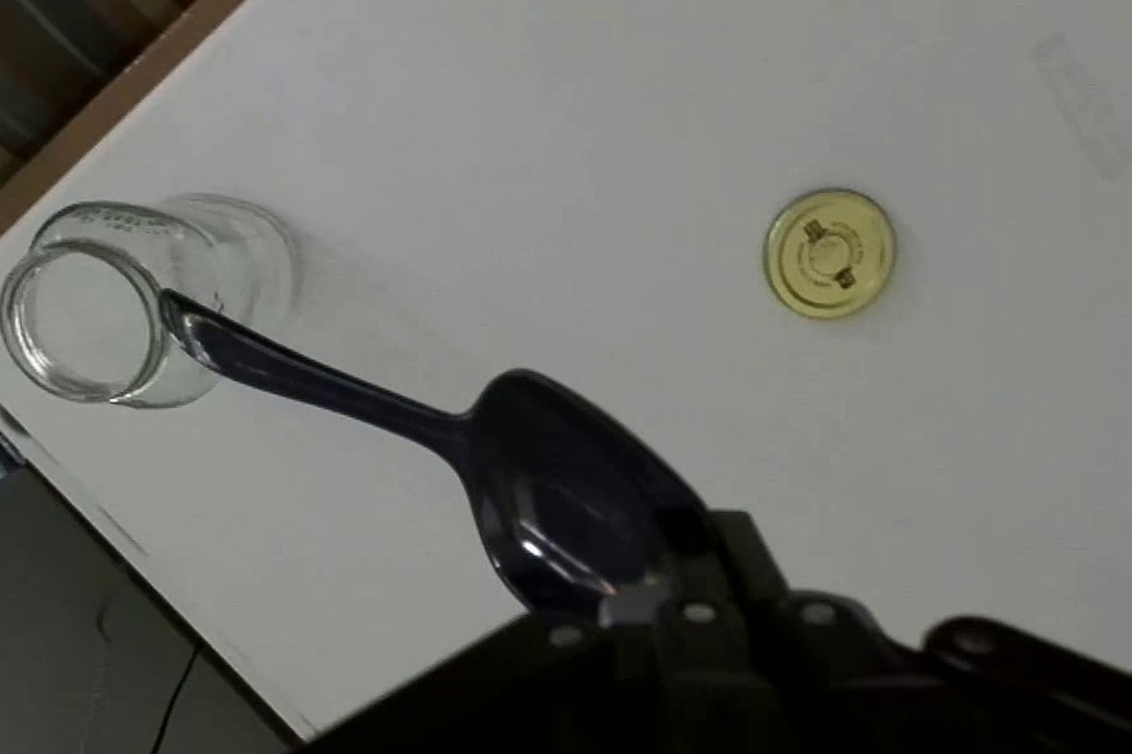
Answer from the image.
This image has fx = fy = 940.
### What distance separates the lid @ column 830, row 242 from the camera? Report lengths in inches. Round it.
19 in

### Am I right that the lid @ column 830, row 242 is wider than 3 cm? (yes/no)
Yes

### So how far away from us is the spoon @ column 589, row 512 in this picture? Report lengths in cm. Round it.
18 cm

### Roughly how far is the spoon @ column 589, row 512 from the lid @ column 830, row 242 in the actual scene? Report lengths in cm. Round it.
37 cm

